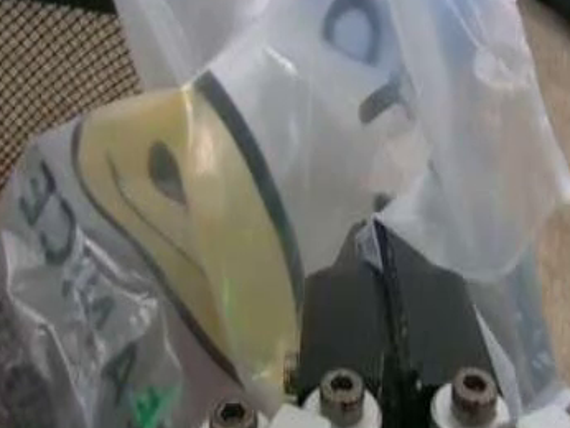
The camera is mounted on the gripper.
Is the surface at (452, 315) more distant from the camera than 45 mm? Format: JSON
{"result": true}
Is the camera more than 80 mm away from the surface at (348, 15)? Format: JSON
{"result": true}
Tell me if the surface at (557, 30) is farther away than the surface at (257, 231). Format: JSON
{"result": true}
